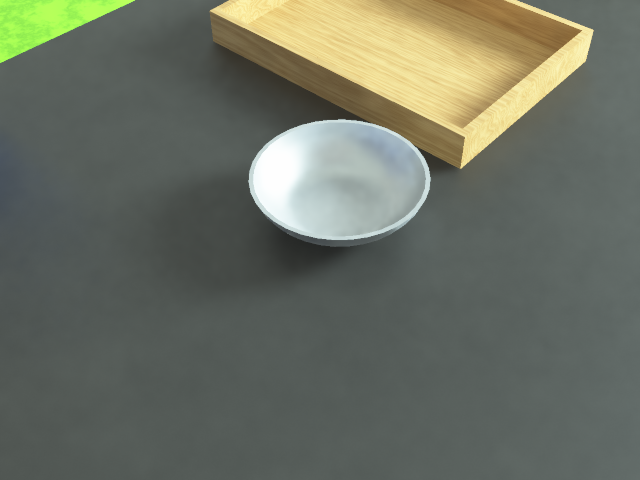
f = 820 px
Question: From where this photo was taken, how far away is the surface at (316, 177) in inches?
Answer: 22.5 inches

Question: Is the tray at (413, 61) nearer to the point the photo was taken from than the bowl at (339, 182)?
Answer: no

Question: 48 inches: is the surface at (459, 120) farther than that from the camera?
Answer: no

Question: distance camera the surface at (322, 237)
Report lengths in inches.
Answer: 19.5 inches

